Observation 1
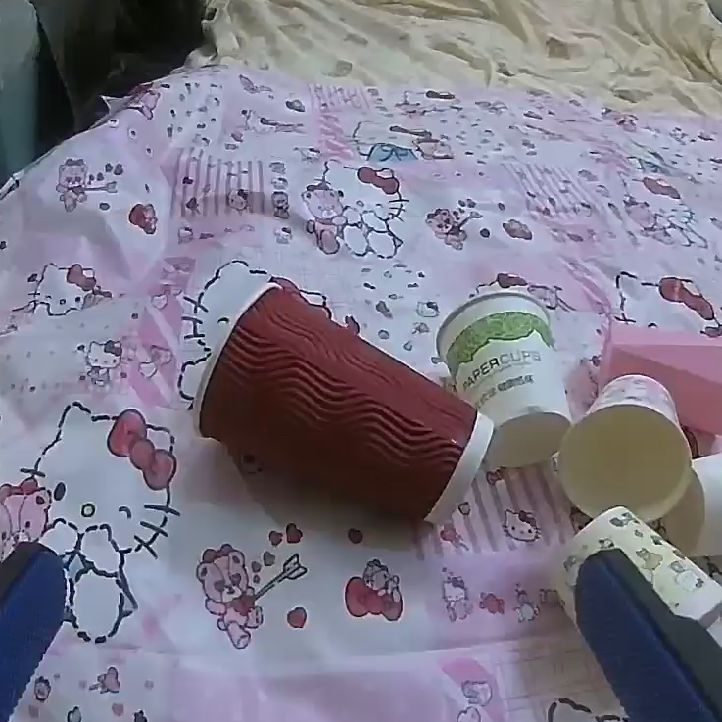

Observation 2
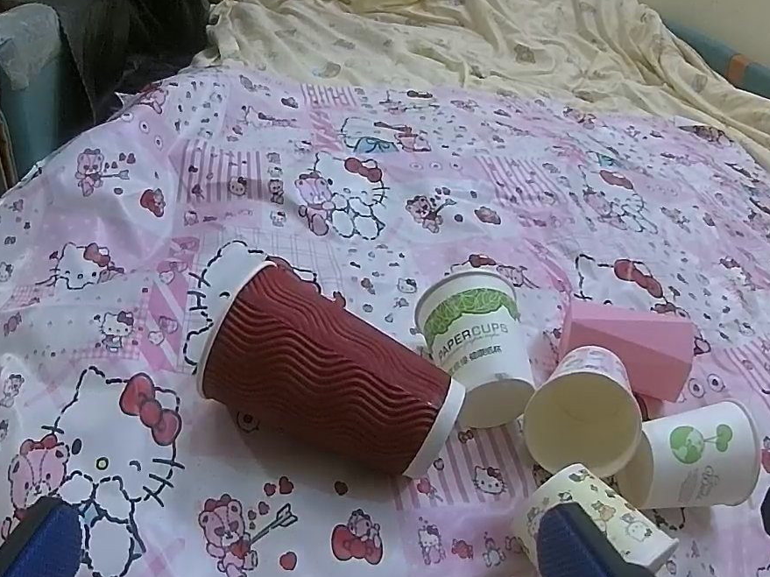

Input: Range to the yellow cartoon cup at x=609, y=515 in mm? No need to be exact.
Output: 218
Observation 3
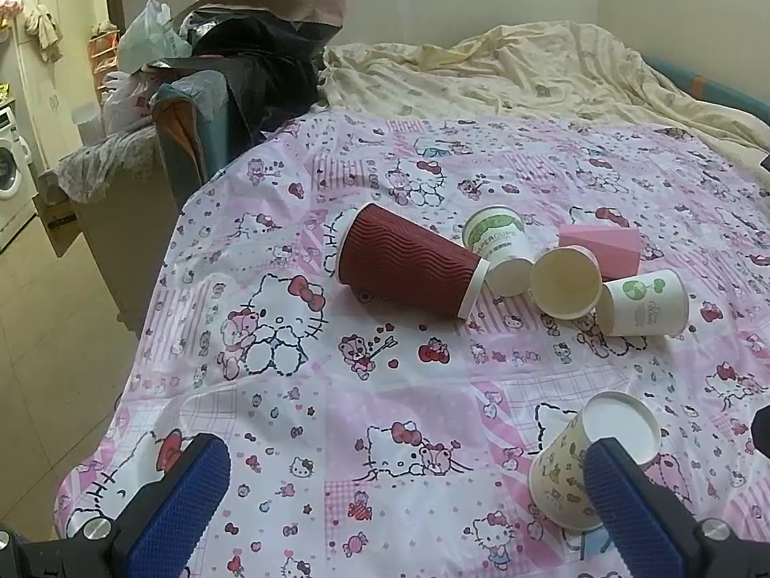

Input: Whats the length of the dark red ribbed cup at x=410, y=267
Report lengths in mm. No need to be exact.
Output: 131
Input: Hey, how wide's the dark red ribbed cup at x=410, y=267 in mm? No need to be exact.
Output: 71
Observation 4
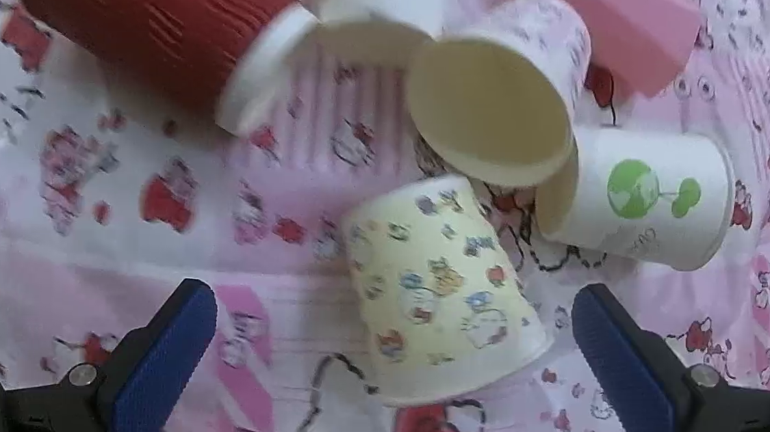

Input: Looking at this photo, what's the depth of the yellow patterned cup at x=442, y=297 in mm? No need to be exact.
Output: 126
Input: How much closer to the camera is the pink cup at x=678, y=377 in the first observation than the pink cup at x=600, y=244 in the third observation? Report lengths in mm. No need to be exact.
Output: 101
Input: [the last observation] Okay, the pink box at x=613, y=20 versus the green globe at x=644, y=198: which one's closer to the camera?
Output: green globe
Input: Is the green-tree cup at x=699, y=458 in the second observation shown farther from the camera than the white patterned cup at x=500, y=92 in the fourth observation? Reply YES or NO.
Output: YES
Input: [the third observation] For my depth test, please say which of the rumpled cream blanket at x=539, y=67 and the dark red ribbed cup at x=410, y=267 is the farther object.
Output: rumpled cream blanket
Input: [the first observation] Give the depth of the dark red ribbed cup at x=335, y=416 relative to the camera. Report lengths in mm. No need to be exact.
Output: 266
